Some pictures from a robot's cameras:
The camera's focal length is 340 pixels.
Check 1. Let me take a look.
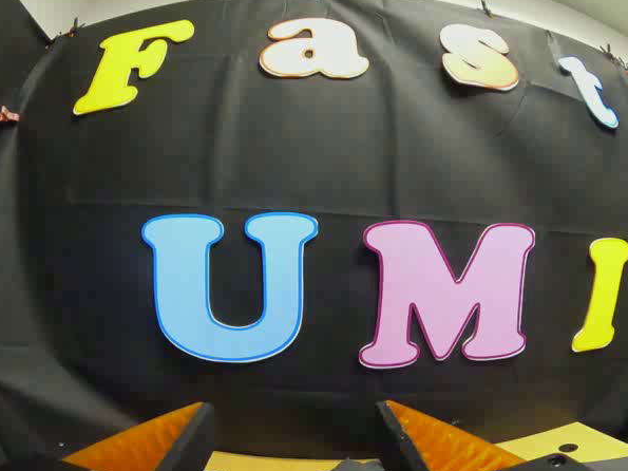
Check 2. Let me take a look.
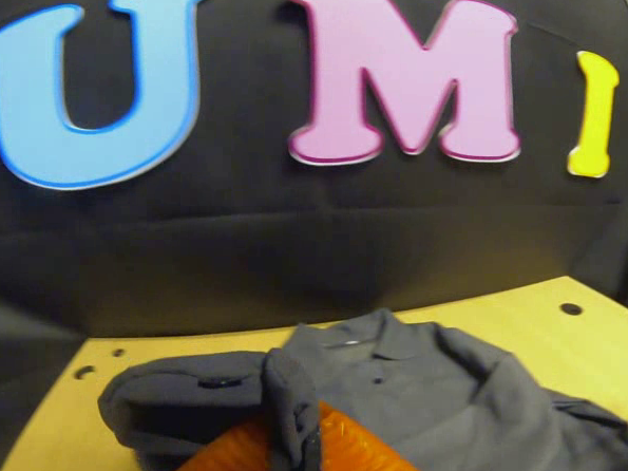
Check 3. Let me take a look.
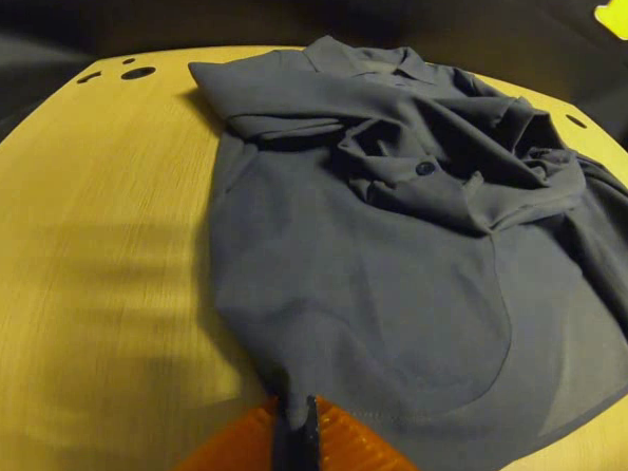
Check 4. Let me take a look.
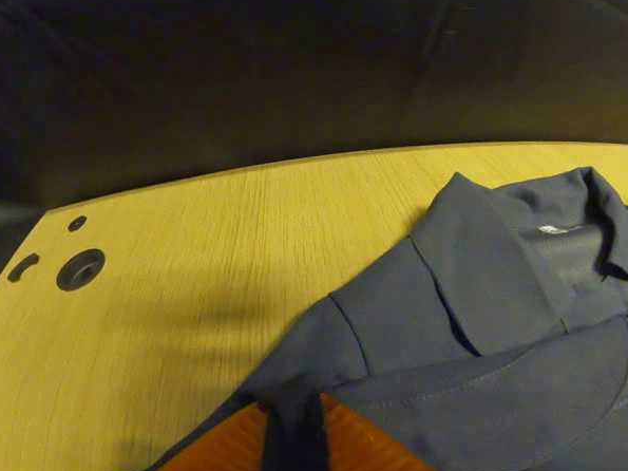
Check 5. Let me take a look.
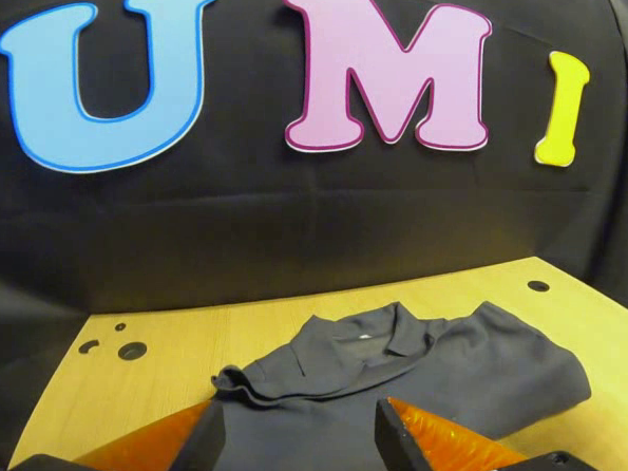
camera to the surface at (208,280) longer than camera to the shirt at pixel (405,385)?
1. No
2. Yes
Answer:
2.
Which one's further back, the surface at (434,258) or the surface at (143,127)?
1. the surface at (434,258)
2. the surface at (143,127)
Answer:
1.
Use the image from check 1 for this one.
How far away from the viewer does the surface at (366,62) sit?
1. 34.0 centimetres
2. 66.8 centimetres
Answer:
2.
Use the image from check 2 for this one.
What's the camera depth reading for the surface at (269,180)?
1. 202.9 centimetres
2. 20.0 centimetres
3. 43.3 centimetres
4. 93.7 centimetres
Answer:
3.
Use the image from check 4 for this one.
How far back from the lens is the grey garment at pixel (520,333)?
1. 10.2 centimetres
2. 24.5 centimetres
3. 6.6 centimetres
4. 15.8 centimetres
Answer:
4.
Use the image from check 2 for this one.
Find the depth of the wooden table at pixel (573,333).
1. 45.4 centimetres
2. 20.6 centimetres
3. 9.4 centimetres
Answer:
1.
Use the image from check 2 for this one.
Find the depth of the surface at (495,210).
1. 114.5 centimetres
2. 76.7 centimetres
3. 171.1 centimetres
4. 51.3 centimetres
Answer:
4.
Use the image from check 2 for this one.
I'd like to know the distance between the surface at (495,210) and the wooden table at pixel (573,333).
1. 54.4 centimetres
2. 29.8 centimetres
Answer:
2.
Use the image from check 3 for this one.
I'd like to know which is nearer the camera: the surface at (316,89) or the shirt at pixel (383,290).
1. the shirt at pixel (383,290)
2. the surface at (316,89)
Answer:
1.
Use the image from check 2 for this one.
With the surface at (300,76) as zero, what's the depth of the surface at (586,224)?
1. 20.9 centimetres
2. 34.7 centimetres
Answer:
1.
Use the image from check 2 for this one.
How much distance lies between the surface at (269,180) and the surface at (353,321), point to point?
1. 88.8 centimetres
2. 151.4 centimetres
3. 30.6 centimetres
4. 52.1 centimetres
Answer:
3.
